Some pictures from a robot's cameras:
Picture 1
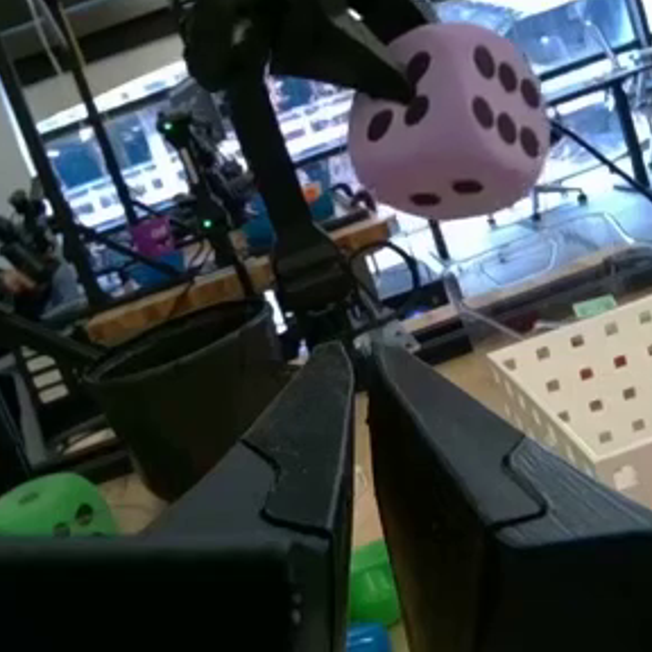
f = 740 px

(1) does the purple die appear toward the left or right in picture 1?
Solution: right
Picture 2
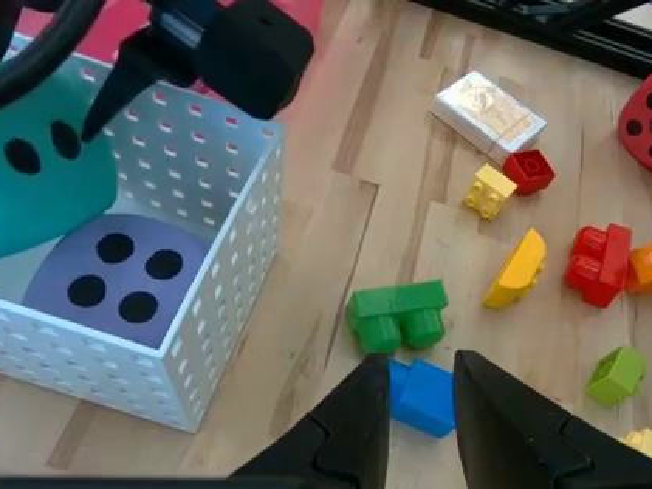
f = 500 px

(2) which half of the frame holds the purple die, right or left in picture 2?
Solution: left
